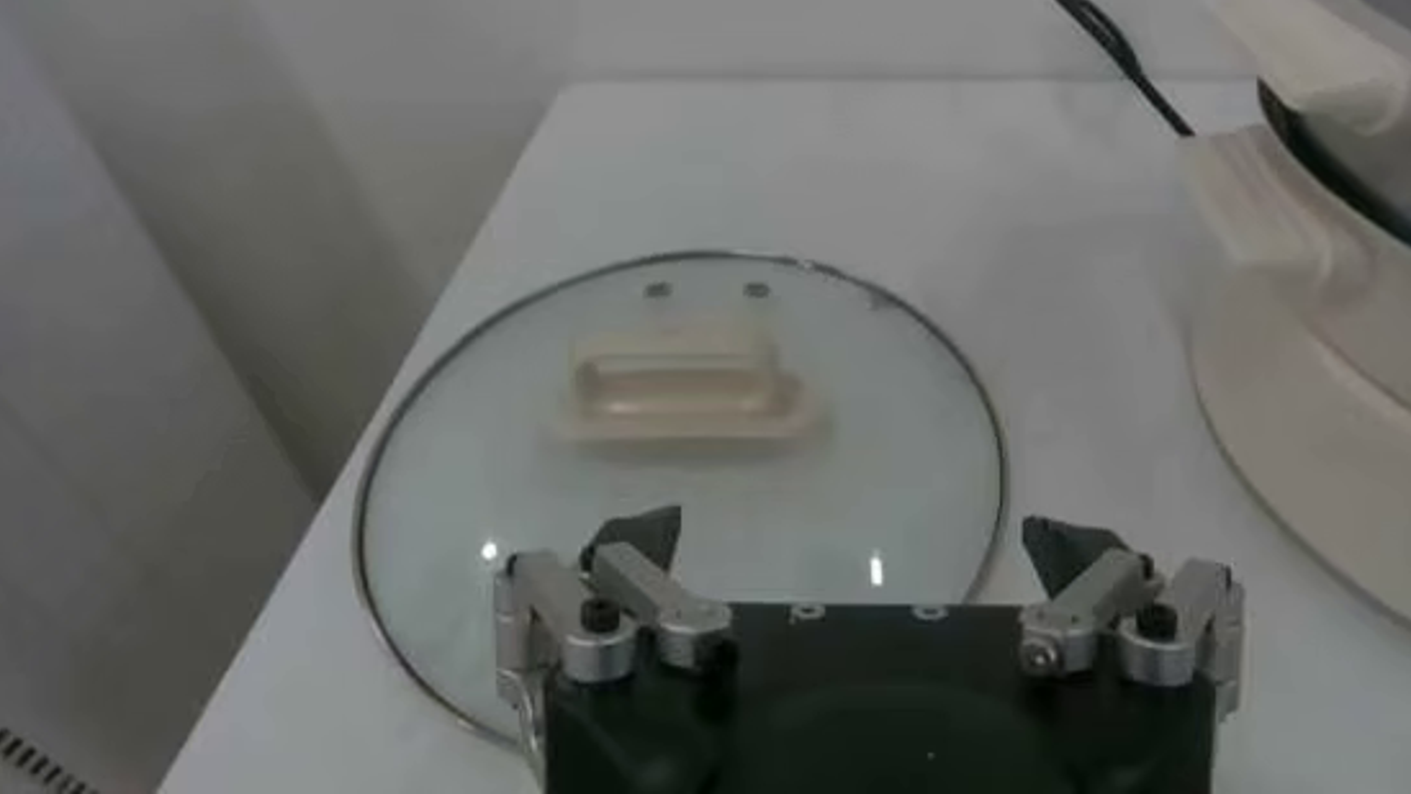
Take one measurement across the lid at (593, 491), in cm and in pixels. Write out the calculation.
True size: about 27.8 cm
Opposite edges: (356, 562), (974, 377)
Size in pixels = sqrt((974 - 356)^2 + (562 - 377)^2) = 645 px
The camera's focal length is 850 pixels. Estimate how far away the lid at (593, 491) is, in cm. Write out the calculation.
Depth = focal length * true size / size in pixels = 850 * 27.8 / 645 = 36.6 cm
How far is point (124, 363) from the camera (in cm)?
57.4
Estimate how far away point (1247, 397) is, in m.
0.349
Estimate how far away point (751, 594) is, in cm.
32.4
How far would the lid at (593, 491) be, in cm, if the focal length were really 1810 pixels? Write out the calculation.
Depth = focal length * true size / size in pixels = 1810 * 27.8 / 645 = 78.0 cm
